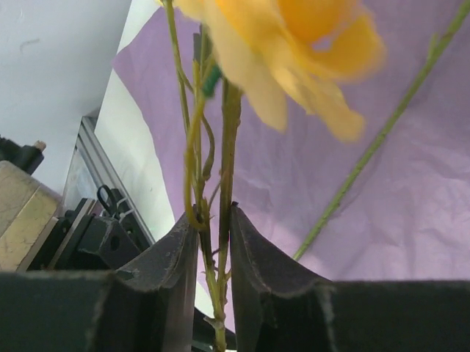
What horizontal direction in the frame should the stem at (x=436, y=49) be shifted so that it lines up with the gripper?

left

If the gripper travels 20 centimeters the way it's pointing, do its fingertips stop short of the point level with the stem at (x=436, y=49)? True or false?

false

